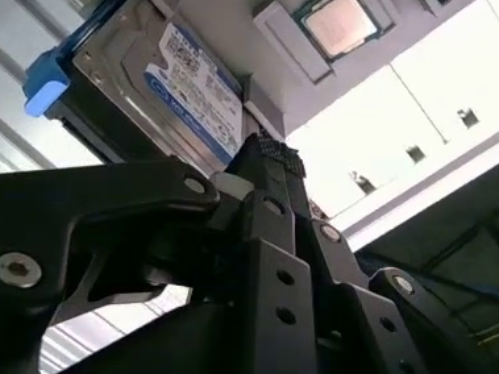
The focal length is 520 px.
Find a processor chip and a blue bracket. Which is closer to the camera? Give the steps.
Processor chip: pixel (339, 24), depth ≈ 29.3 cm
Blue bracket: pixel (46, 79), depth ≈ 16.3 cm
Depths: 16.3 < 29.3
Answer: blue bracket
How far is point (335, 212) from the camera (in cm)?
38.3
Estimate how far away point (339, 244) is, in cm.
12.6
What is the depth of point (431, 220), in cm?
135.3
